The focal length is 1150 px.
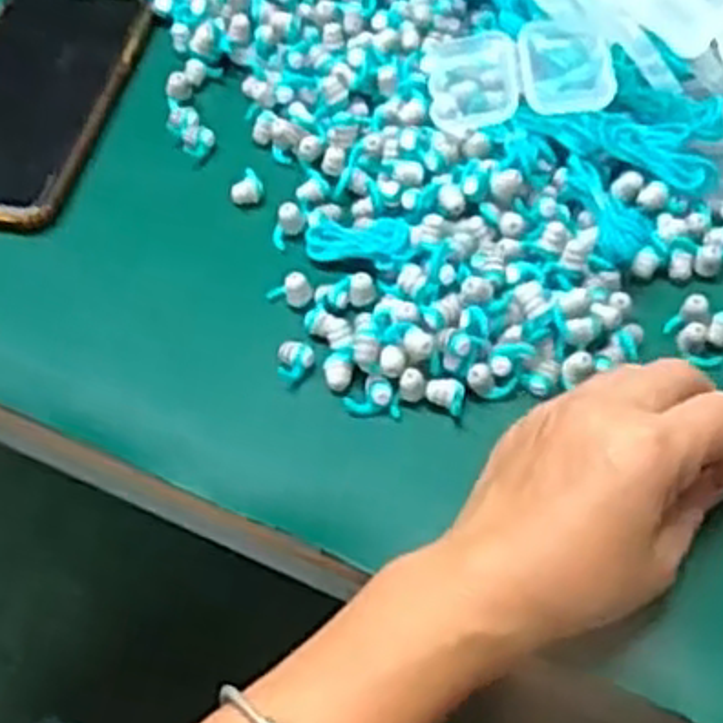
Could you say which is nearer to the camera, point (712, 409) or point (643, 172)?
point (712, 409)

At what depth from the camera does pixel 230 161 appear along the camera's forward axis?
0.537 meters

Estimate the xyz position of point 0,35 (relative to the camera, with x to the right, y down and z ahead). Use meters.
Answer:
(-0.177, -0.158, 0.582)

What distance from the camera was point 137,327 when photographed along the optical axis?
0.486 meters

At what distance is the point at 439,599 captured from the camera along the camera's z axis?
35.2 cm

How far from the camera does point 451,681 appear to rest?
340 mm

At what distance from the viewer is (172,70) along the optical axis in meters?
0.571

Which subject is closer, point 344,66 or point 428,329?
point 428,329

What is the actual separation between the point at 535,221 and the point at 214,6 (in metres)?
0.208

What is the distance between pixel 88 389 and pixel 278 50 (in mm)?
194

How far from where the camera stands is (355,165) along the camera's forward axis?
52.0 cm

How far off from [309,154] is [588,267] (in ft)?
0.458

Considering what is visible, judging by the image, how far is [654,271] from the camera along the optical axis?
0.481m

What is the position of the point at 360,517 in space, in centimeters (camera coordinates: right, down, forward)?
(0.0, 5.8, 42.4)

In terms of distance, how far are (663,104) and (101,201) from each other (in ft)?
0.821

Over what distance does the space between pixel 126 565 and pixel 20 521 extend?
14.7cm

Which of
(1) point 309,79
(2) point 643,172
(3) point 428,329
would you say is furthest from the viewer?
(1) point 309,79

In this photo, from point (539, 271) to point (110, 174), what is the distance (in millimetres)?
203

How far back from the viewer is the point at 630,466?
0.358m

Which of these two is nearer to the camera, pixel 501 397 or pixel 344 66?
pixel 501 397

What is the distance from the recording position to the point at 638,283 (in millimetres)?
483

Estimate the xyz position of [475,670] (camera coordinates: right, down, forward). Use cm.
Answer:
(3.5, 9.5, 34.4)

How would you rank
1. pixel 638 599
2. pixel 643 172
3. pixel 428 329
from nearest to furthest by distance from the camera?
pixel 638 599
pixel 428 329
pixel 643 172
